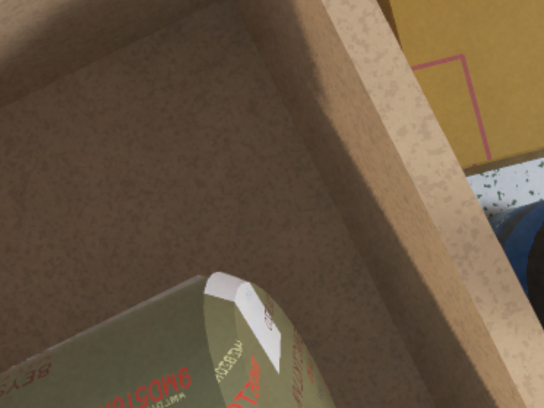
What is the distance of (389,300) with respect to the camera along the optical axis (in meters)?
0.49

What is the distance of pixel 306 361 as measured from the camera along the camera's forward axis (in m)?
0.38

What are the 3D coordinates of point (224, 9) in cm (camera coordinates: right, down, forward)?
(-2.0, -7.9, 51.9)

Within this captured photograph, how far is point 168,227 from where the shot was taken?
51.1cm

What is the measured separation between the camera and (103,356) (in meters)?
0.34

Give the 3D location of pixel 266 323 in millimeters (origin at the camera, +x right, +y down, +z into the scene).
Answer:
(-1, 34, 358)

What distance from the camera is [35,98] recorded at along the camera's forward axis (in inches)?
20.13

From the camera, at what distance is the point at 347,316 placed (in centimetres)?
51.2

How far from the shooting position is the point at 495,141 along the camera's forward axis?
0.44 metres

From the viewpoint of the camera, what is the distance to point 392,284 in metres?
0.47

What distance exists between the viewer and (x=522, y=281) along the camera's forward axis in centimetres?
40.9
